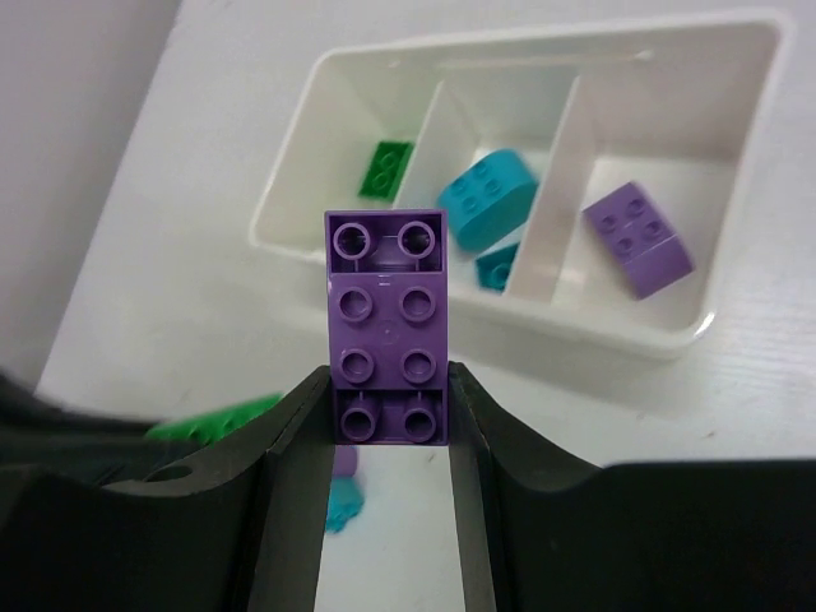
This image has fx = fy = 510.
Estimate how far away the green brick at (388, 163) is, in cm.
37.4
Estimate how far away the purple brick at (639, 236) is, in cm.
27.6
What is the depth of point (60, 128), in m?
0.647
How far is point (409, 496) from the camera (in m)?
0.320
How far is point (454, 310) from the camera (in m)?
0.338
